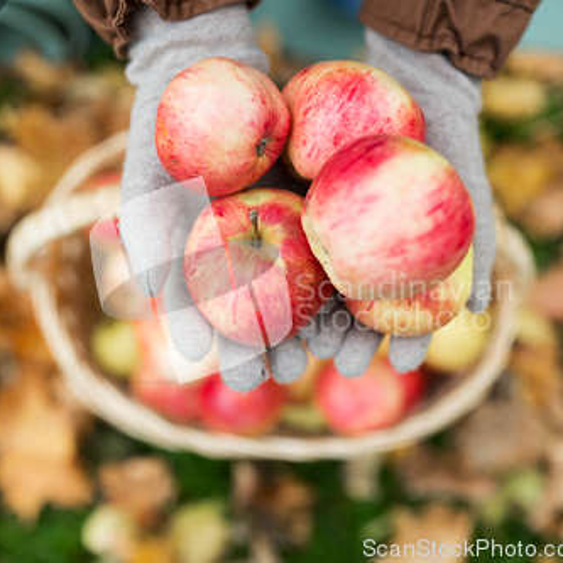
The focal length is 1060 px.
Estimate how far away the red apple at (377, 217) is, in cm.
49.2
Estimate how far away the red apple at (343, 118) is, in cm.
54.0
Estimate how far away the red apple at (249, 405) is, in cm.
70.0
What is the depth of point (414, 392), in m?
0.73
